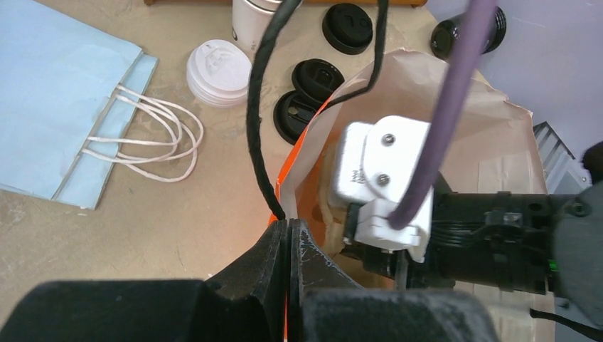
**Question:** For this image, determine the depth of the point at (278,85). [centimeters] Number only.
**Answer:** 45.6

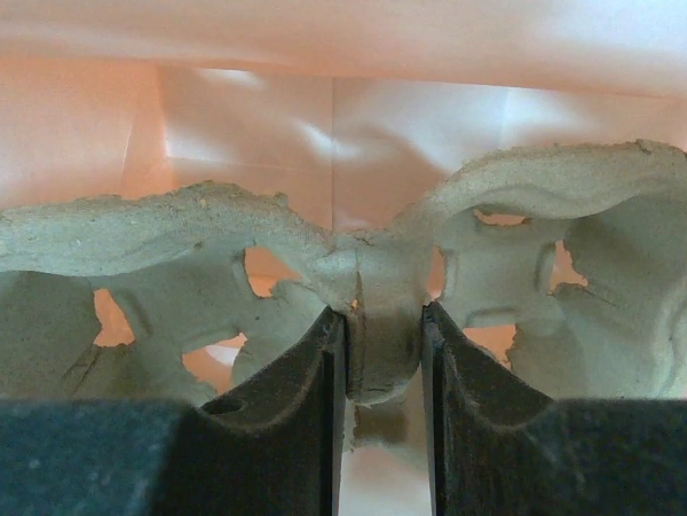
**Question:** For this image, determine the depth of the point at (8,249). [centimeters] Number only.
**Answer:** 12.8

